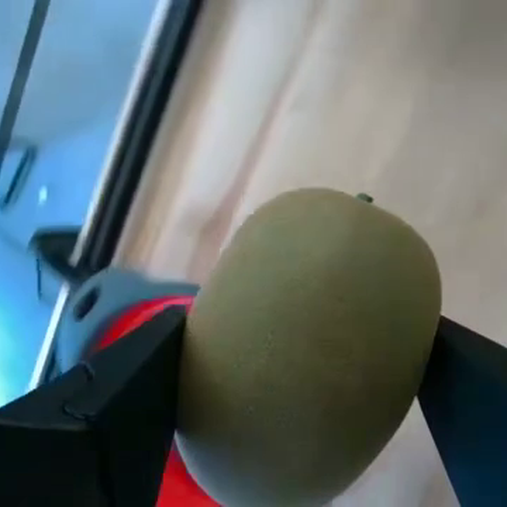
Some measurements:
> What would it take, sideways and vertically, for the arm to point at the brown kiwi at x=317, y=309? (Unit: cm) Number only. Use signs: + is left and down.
[-0.1, -1.7]
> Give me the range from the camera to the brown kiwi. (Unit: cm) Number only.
8.5
